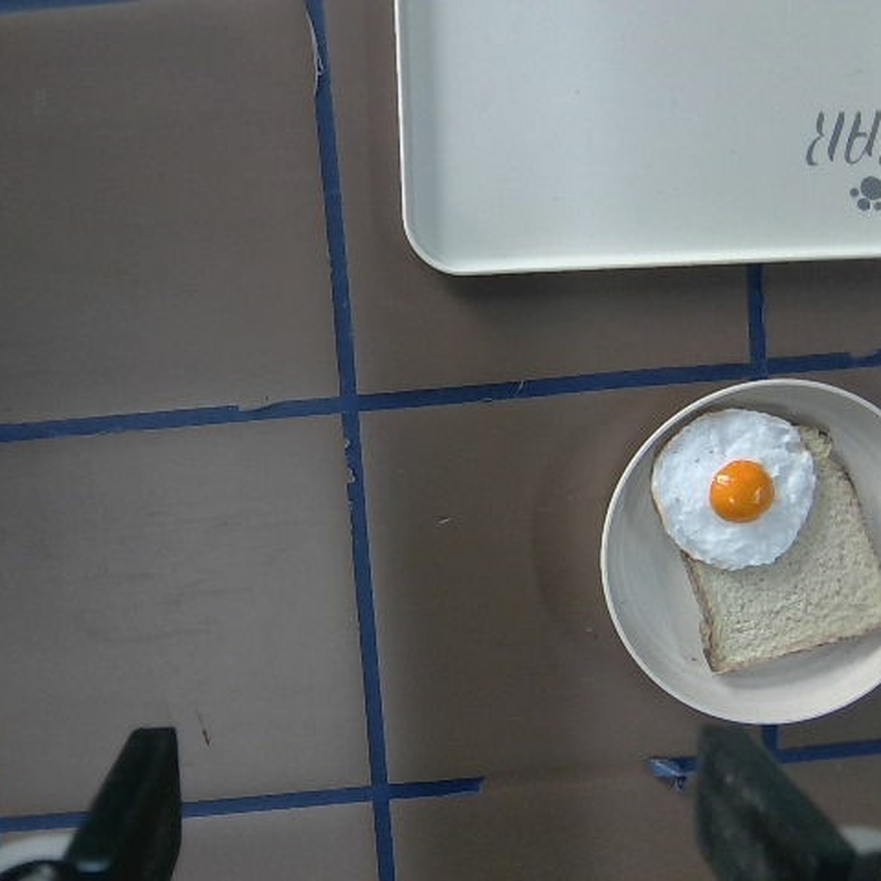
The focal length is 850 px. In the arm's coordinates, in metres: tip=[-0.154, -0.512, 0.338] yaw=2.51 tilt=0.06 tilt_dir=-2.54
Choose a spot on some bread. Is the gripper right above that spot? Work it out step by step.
Bread: pixel (823, 595)
Going straight down, the gripper lands at: (379, 510)
Gap right in the image: about 0.254 m
Gap up in the image: about -0.054 m
Image right, in the arm's axes = (cos(yaw), sin(yaw)) = (cos(2.51), sin(2.51)) = (-0.807, 0.590)
Image up, in the arm's axes = (-sin(yaw), cos(yaw)) = (-0.590, -0.807)
Move = gap right * image right + gap up * image up = 0.254 * (-0.807, 0.590) + (-0.054) * (-0.590, -0.807) = (-0.173, 0.193) m
New position = tip + move = (-0.154, -0.512) + (-0.173, 0.193) = (-0.327, -0.319) m
Length of the move = sqrt((-0.173)^2 + 0.193^2) = 0.259 m
Lined up (within 0.02 m)? 0.259 >= 0.02, so no
